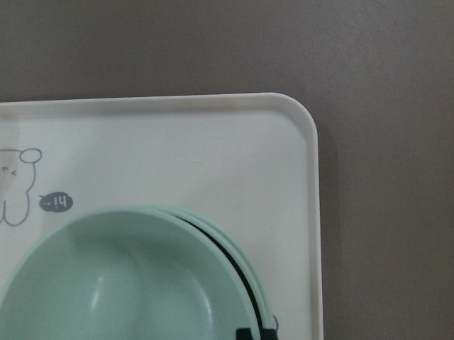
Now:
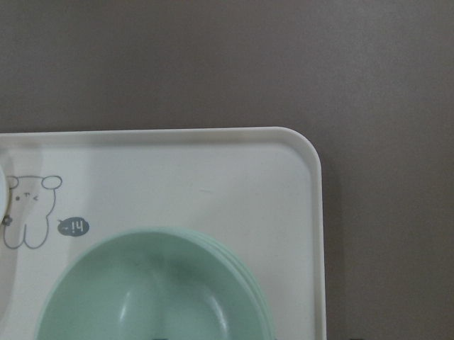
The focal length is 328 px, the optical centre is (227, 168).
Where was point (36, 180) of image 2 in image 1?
[14, 154]
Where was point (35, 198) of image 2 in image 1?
[13, 173]
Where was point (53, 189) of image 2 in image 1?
[32, 163]
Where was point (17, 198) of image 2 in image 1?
out of view
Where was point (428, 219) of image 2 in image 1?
[427, 188]
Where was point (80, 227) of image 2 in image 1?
[63, 203]
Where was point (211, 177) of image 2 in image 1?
[201, 147]
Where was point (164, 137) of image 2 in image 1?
[151, 105]
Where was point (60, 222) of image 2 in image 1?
[42, 197]
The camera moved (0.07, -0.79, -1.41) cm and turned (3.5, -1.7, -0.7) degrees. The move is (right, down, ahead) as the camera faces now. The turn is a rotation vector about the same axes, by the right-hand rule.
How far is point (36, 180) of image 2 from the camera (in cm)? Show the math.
Match in image 1: (14, 154)
Lens distortion: small
Without the rotation = (14, 154) rotated by (-3.5, 1.7, 0.7) degrees = (28, 172)
Parallax in x = 28 − 36 = -8 px, too small to triangulate
Estimated depth ≈ 28.8 cm
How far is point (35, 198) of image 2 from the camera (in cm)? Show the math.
Match in image 1: (13, 173)
Lens distortion: small
Without the rotation = (13, 173) rotated by (-3.5, 1.7, 0.7) degrees = (26, 190)
Parallax in x = 26 − 35 = -9 px, too small to triangulate
Estimated depth ≈ 28.5 cm
